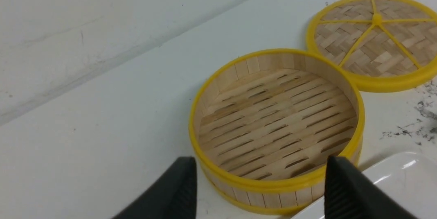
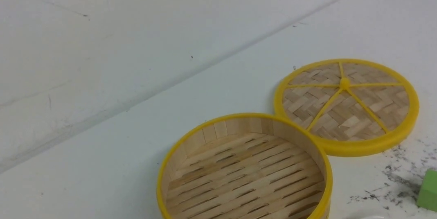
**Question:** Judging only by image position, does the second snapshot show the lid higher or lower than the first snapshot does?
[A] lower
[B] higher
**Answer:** [A] lower

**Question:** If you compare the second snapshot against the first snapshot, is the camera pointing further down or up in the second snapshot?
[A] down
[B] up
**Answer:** [B] up

